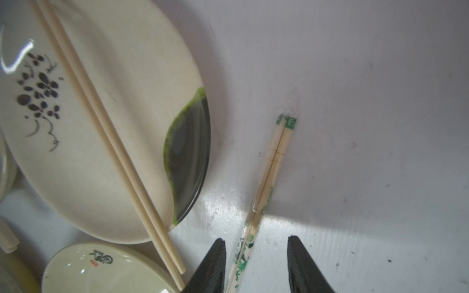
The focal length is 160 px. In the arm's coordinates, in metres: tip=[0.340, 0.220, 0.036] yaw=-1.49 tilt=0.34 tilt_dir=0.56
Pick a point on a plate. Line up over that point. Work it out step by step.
Plate: pixel (135, 56)
Going straight down, the gripper lands at: (253, 224)
Error right in the image ≈ -0.074 m
Error up in the image ≈ 0.104 m
Image right, in the arm's axes = (cos(yaw), sin(yaw)) = (cos(-1.49), sin(-1.49)) = (0.081, -0.997)
Image up, in the arm's axes = (-sin(yaw), cos(yaw)) = (0.997, 0.081)
Move = error right × image right + error up × image up = -0.074 × (0.081, -0.997) + 0.104 × (0.997, 0.081) = (0.098, 0.082) m
Target = tip + move = (0.340, 0.220) + (0.098, 0.082) = (0.438, 0.302) m
Distance to move = √(0.098² + 0.082²) = 0.128 m
Lined up before moving (within 0.02 m)? 0.128 ≥ 0.02, so no
